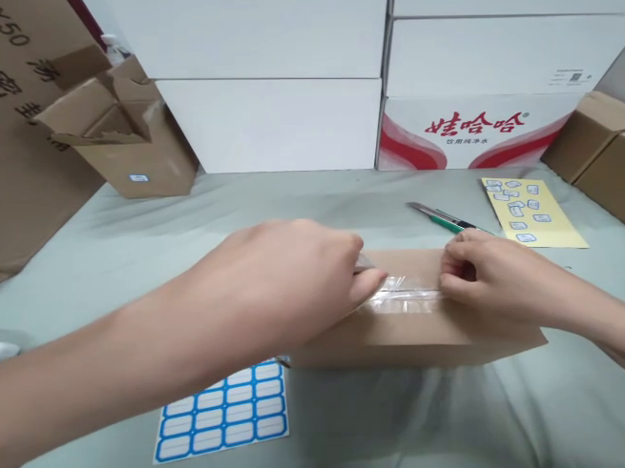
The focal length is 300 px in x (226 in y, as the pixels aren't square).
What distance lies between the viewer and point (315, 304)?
4.71 inches

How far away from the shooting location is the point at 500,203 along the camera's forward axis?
49.9cm

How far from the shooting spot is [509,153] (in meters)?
0.553

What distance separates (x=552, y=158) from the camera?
1.804 feet

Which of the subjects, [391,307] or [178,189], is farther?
[178,189]

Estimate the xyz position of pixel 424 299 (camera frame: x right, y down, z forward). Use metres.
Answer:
(0.093, 0.072, 0.239)

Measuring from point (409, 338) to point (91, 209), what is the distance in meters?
0.619

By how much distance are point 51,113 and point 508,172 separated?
2.545 feet

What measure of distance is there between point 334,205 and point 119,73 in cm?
51.7

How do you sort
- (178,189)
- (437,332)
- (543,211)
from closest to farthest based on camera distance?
(437,332) → (543,211) → (178,189)

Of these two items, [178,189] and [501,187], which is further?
[178,189]

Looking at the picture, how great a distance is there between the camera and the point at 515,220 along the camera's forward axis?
1.545 feet

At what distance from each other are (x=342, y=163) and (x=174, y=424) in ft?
1.823

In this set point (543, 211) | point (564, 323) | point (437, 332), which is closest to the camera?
point (564, 323)

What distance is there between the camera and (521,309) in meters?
0.173

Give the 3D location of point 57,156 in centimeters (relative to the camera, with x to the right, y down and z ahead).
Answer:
(-42.0, -17.2, 56.2)

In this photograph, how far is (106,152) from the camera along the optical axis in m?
0.508

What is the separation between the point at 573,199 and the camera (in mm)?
493

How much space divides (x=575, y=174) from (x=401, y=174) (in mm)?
329

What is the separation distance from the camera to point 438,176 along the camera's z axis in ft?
1.898

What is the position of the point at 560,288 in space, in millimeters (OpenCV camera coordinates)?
(151, 44, 165)

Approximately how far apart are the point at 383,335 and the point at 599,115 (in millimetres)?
601
